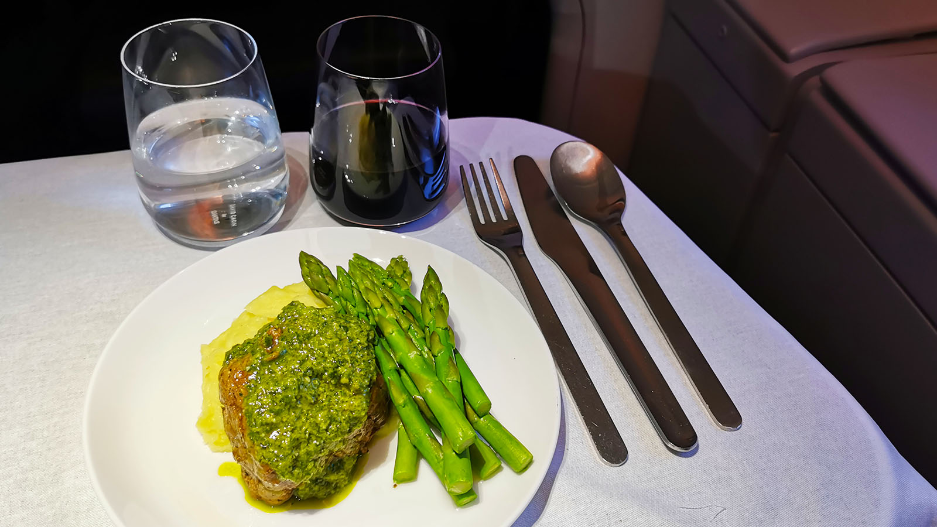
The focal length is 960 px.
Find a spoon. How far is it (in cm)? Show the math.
Position in the image: (607, 211)
Opposite edges: (564, 143), (733, 428)
Apparent span = √((733 − 564)² + (428 − 143)²) = 331 px
Physical span ≈ 17.4 cm
Distance from the camera = focal length × physical span / apparent span = 960 × 17.4 / 331 = 50.5 cm
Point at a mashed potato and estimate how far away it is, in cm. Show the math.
Position in the image: (232, 338)
Opposite edges: (196, 427), (291, 284)
Apparent span = √((291 − 196)² + (427 − 284)²) = 172 px
Physical span ≈ 7.4 cm
Distance from the camera = focal length × physical span / apparent span = 960 × 7.4 / 172 = 41.3 cm
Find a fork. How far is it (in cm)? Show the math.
Position in the image: (541, 307)
Opposite edges: (471, 166), (619, 464)
Apparent span = √((619 − 471)² + (464 − 166)²) = 333 px
Physical span ≈ 15.4 cm
Distance from the camera = focal length × physical span / apparent span = 960 × 15.4 / 333 = 44.4 cm
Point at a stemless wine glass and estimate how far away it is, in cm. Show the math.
Position in the image: (204, 131)
Opposite edges: (175, 21), (229, 242)
Apparent span = √((229 − 175)² + (242 − 21)²) = 228 px
Physical span ≈ 11.0 cm
Distance from the camera = focal length × physical span / apparent span = 960 × 11.0 / 228 = 46.3 cm
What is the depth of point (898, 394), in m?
0.568
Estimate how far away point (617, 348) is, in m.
0.441
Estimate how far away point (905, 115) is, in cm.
56.2
